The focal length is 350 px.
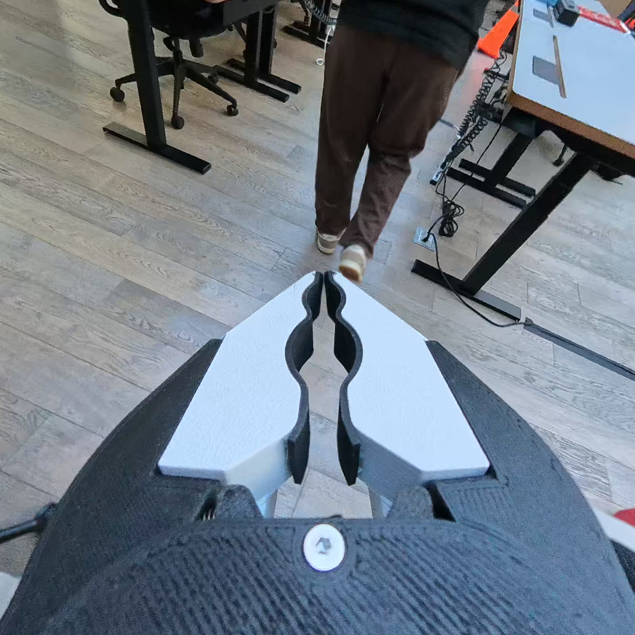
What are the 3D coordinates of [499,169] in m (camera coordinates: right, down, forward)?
(1.151, -0.940, 2.147)

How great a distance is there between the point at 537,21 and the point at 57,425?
9.295 feet

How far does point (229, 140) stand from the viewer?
1969 mm

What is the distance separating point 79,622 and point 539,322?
198.3cm

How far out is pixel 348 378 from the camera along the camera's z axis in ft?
0.28

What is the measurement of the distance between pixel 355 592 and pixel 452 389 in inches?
1.83

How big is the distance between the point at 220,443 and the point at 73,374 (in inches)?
50.37

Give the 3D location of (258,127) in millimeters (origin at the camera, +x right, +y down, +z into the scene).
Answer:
(-367, -1177, 2115)

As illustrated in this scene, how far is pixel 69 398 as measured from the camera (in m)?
1.06

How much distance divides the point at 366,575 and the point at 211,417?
0.136 feet

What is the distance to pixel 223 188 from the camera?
5.696ft

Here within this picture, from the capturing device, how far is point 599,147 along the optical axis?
40.28 inches

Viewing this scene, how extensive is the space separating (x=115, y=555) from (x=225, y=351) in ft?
0.15

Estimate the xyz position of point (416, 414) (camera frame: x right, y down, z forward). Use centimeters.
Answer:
(2.1, 2.1, 7.5)

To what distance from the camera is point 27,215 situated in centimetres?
138.6

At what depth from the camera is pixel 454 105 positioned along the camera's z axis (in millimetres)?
2998

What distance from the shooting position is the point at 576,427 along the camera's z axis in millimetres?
1391

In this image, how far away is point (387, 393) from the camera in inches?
3.12
